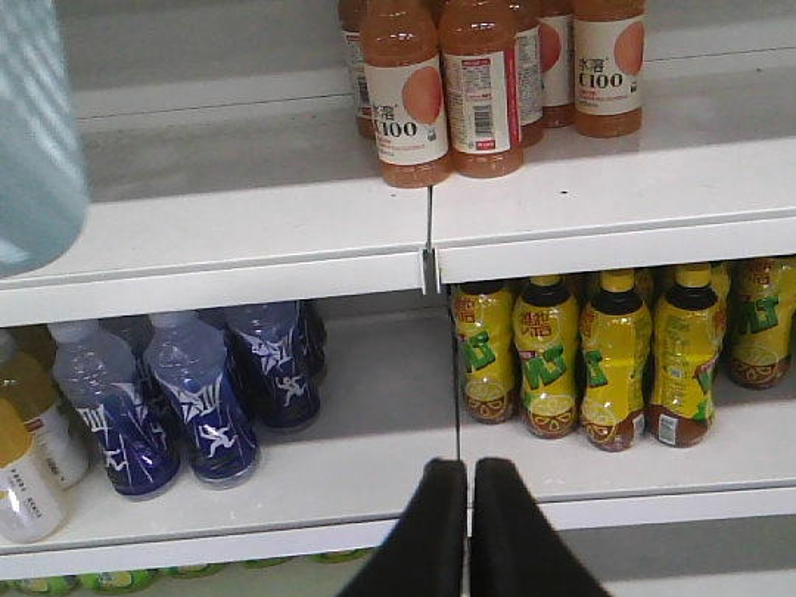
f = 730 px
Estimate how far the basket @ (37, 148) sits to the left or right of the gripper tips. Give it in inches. 5 inches to the left
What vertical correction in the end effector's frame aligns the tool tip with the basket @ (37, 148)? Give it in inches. 2 inches up
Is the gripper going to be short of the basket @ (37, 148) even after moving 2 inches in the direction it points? yes
